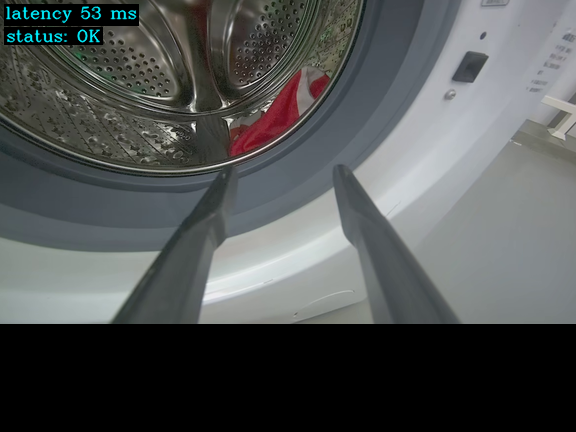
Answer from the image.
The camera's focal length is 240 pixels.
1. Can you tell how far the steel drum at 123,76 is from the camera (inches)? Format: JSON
{"answer_in": 18.3}
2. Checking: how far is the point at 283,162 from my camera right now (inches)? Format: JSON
{"answer_in": 9.6}
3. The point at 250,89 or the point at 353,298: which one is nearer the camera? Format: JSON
{"answer": "point at 353,298"}
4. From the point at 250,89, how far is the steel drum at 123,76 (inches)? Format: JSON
{"answer_in": 9.9}
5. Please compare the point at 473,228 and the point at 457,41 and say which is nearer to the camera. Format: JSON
{"answer": "point at 457,41"}
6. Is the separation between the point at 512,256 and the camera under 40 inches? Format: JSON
{"answer": true}
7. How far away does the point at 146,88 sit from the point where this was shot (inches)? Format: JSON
{"answer_in": 19.2}
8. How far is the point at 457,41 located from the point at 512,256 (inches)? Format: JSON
{"answer_in": 31.7}
